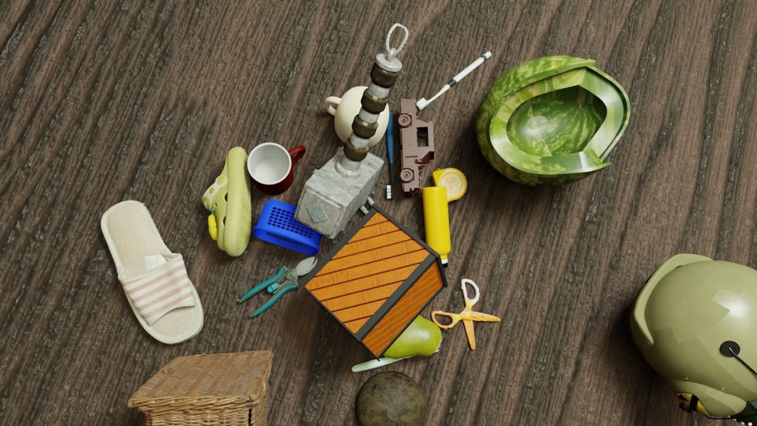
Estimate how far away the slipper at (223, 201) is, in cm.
92.4
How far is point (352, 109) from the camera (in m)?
0.918
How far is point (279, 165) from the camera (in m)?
0.908
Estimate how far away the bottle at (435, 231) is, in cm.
96.4
